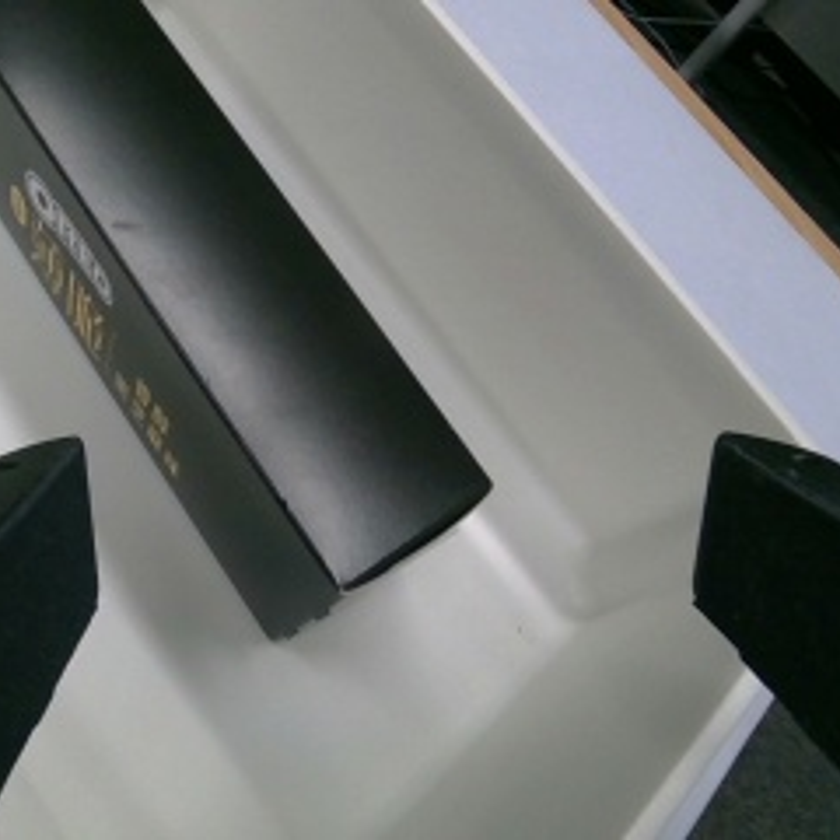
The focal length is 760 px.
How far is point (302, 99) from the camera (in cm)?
25.4
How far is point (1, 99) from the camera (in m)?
0.179
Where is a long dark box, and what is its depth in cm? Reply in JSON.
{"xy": [320, 467], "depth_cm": 16.3}
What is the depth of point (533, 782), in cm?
16.9
